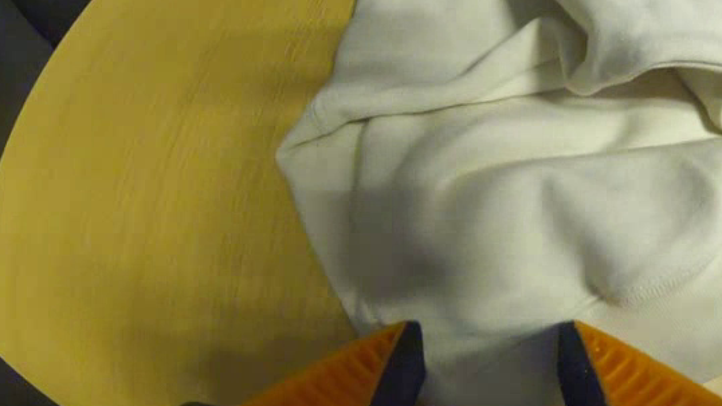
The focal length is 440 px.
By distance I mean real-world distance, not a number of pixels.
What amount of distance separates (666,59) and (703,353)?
0.110 m

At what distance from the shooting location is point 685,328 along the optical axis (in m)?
0.102

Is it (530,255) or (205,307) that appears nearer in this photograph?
(530,255)

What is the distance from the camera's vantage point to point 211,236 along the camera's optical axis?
182 mm

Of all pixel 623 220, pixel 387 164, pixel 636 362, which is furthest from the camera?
pixel 387 164

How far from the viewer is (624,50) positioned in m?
0.105

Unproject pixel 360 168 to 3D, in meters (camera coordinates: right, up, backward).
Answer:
(0.000, 0.015, -0.168)

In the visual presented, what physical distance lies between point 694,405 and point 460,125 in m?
0.137

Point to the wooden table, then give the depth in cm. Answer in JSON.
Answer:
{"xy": [150, 164], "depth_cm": 20.8}

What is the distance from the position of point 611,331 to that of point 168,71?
0.266 metres

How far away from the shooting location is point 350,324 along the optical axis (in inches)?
6.03

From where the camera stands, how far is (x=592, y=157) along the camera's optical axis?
134mm

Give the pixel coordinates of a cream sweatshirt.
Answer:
(580, 97)

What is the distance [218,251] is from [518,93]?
0.148 metres

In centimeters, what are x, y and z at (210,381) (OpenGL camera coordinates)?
(-6.8, -8.3, -15.8)

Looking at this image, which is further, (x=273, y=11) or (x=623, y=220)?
(x=273, y=11)

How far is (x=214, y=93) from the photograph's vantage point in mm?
216

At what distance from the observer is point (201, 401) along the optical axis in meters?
0.155

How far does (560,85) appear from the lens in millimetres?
156
